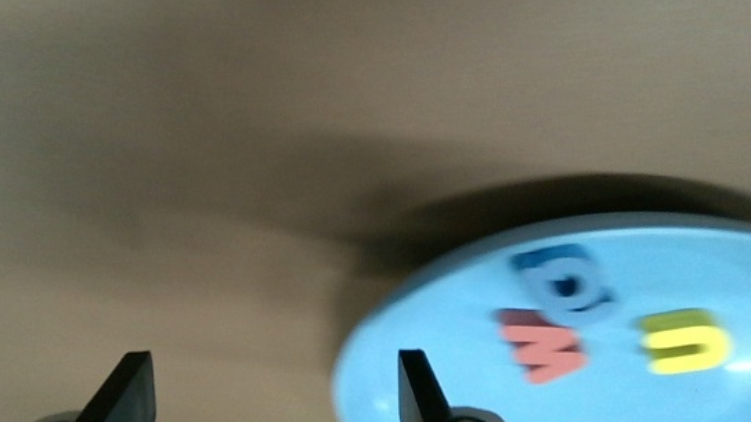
Prompt: How far ahead of your fingertips is the blue plate seen at (x=602, y=323), counting only the way the gripper faces?
Response: The forward offset of the blue plate seen at (x=602, y=323) from the gripper's fingertips along the gripper's axis is 1.0 inches.

Prompt: left or right of the jaws: the blue plate seen at (x=602, y=323)
Response: In the photo, the blue plate seen at (x=602, y=323) is found to the right of the gripper.

